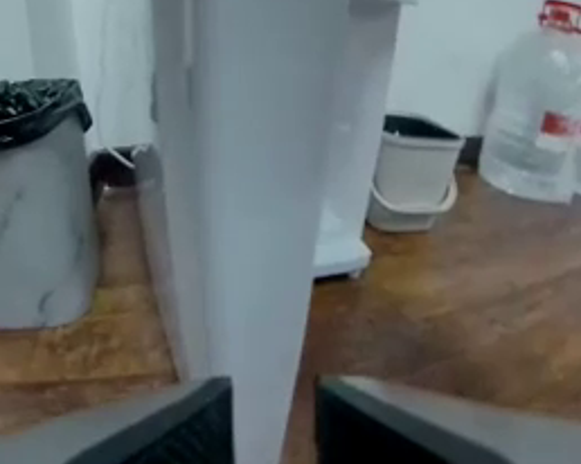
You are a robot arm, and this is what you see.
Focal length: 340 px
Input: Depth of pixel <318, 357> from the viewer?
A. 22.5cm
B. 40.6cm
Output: B
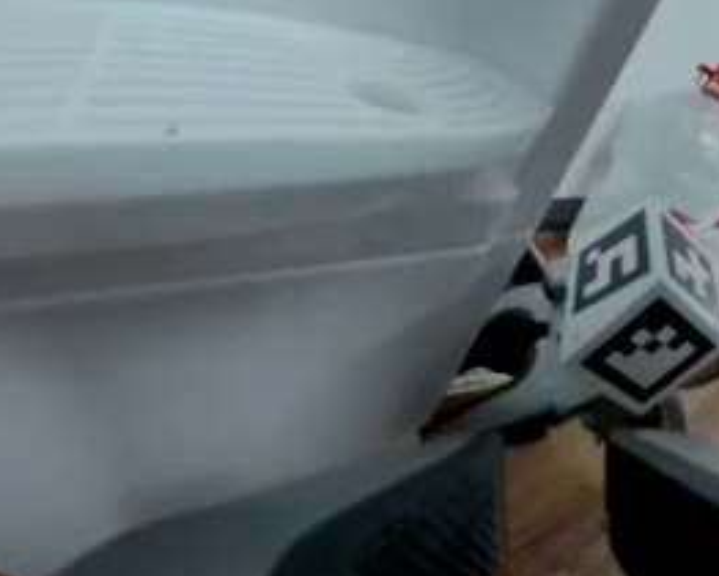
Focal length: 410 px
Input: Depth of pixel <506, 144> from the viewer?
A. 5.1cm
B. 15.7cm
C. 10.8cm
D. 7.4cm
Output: C
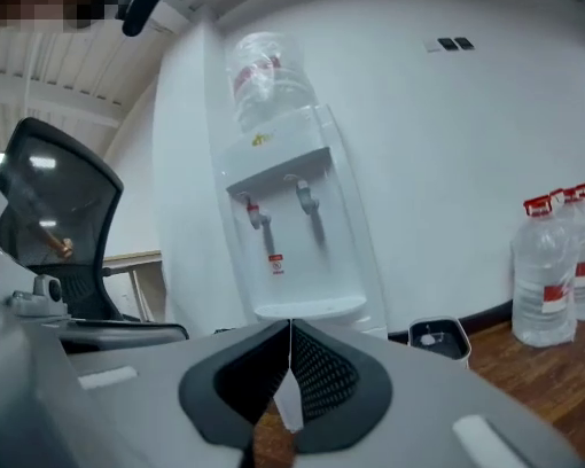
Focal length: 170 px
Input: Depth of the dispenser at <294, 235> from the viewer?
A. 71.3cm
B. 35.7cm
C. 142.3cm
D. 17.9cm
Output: B
